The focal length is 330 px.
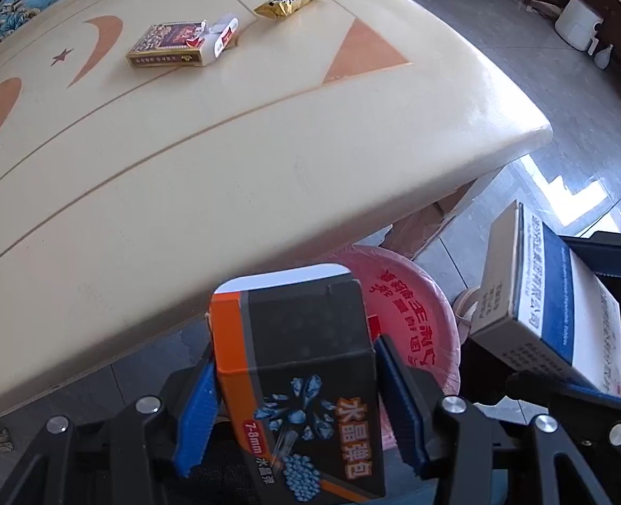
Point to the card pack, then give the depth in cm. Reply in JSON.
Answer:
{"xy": [168, 45], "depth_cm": 24.8}

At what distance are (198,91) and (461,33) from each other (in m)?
1.329

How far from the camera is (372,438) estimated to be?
0.097m

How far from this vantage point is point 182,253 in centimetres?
20.0

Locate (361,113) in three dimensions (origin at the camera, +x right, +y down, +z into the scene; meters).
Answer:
(0.041, -0.111, 0.244)

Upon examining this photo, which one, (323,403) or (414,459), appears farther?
(323,403)

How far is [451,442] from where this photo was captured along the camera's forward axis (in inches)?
2.54

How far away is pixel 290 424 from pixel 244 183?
0.165 m

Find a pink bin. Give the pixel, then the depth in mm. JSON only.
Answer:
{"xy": [416, 325], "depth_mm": 463}

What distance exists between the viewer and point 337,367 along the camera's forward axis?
0.095 meters

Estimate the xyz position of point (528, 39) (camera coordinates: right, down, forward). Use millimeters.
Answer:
(1103, -1082, 1115)

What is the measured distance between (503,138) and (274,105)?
0.665 ft

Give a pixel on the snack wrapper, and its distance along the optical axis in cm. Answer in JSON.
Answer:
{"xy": [290, 0], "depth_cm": 27.1}

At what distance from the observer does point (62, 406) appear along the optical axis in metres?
0.556

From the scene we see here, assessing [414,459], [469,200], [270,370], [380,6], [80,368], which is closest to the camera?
[414,459]

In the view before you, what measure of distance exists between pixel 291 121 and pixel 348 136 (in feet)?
0.148

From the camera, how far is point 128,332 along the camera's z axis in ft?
0.613

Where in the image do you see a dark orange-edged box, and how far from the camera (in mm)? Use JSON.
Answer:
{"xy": [304, 389], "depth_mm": 95}

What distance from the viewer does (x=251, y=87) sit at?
252 millimetres

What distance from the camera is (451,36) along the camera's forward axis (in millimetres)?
298

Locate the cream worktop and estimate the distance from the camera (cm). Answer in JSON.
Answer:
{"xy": [197, 144], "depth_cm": 23.0}

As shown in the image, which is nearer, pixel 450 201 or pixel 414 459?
pixel 414 459
